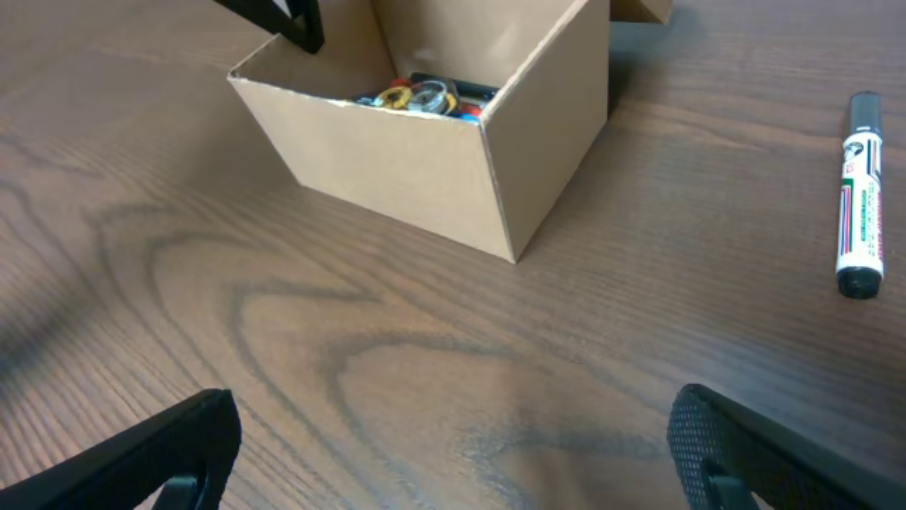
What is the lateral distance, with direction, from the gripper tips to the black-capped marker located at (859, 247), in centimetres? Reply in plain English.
18.4cm to the right, approximately.
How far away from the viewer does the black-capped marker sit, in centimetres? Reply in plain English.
Somewhere near 20.4cm.
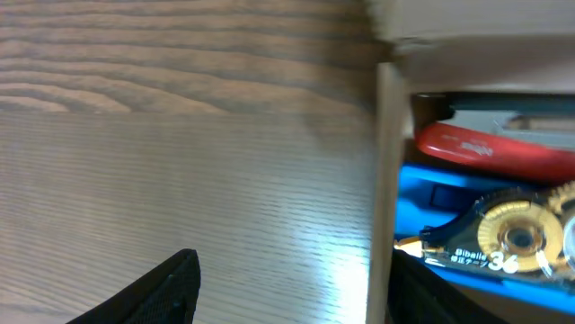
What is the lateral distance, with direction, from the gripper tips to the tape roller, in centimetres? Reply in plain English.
8.9cm to the right, approximately.
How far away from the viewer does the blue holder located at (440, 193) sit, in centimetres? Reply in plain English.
Somewhere near 14.3cm.
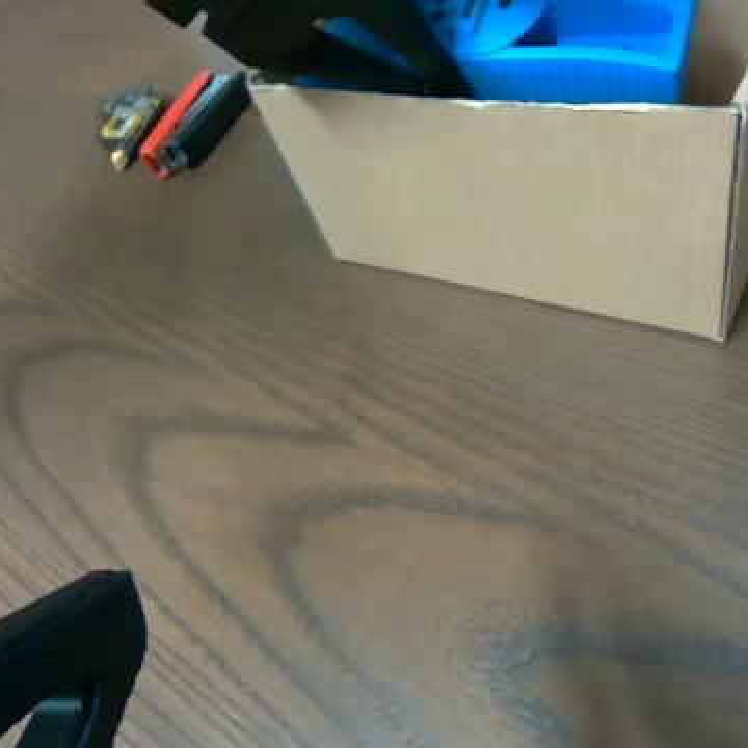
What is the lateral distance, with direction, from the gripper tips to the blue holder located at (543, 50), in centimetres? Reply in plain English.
2.9cm to the right, approximately.
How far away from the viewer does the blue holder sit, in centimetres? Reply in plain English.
Somewhere near 21.6cm.
